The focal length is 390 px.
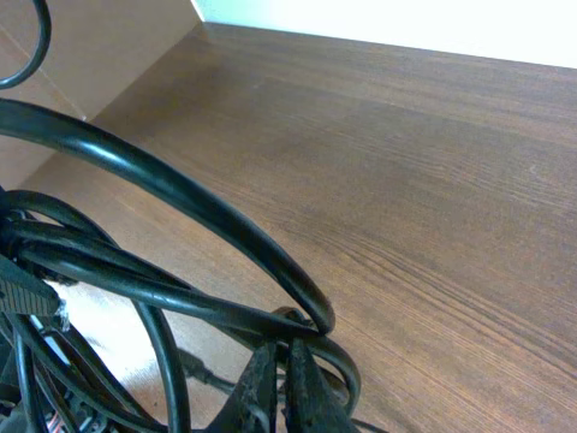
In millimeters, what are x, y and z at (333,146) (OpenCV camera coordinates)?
(72, -113, 627)

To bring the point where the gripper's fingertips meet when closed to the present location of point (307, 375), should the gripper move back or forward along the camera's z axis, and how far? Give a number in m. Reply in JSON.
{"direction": "back", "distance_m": 0.022}

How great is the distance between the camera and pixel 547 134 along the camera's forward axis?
0.513 meters

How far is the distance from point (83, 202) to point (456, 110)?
27.17 inches

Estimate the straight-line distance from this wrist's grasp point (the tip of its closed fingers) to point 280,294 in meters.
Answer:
0.419

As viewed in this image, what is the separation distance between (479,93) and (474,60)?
81 mm

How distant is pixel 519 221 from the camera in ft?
1.502

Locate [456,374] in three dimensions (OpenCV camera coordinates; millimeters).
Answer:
(168, 159, 390)

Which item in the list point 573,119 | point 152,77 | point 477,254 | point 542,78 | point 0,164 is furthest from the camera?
point 152,77

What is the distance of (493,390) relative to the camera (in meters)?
0.373

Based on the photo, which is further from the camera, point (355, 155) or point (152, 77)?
point (152, 77)

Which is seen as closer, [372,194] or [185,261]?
[372,194]

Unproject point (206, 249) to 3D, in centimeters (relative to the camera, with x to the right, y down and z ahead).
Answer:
(-12.5, 5.0, 59.2)

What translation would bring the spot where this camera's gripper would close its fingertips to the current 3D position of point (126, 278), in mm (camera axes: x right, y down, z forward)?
(-48, -16, 22)

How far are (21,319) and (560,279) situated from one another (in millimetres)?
469

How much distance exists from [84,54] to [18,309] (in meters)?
0.912

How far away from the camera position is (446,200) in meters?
0.506

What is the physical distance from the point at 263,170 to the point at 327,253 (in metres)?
0.202

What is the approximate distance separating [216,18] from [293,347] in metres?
1.090

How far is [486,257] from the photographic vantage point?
44.7cm

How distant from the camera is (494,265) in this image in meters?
0.440

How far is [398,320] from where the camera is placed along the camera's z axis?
0.440 m

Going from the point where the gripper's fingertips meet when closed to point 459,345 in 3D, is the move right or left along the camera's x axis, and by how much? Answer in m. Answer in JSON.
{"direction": "right", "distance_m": 0.179}

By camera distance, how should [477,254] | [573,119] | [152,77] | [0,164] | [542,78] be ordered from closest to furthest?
[477,254] → [573,119] → [542,78] → [0,164] → [152,77]

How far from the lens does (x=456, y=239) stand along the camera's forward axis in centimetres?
47.1

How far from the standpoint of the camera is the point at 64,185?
2.681 ft

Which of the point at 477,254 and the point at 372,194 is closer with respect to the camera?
the point at 477,254
